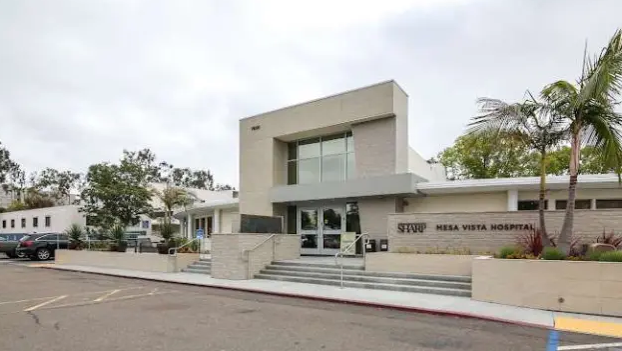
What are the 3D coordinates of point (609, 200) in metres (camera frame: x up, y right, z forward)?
(-0.88, 10.55, 16.19)

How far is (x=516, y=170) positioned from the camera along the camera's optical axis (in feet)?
115

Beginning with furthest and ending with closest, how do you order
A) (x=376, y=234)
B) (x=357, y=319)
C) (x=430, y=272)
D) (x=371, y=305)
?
(x=376, y=234) > (x=430, y=272) > (x=371, y=305) > (x=357, y=319)

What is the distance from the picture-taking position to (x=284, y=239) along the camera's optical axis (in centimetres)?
1707

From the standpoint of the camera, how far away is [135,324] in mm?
8142

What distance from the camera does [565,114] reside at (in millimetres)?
10841

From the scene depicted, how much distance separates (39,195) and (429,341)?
68.1 meters

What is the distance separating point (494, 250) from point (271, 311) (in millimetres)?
7050

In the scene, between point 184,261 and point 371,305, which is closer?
point 371,305

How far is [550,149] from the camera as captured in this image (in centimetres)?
1190

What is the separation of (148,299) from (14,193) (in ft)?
263

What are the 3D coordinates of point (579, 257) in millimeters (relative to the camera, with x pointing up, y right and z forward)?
(-1879, 6155, 10467)

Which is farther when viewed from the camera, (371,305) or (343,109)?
(343,109)

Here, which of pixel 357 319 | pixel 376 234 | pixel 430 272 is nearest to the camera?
pixel 357 319

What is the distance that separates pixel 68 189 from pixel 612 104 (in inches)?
3232

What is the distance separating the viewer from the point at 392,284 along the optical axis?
12796 millimetres

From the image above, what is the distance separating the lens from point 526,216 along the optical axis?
1292 cm

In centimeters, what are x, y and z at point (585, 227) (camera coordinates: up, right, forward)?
(-138, 727, 1210)

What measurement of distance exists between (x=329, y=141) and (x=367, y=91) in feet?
11.1

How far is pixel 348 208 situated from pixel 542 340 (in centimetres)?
1232

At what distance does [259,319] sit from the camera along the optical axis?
28.7 feet

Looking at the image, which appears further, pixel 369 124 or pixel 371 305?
pixel 369 124

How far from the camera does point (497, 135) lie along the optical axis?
11.8 meters
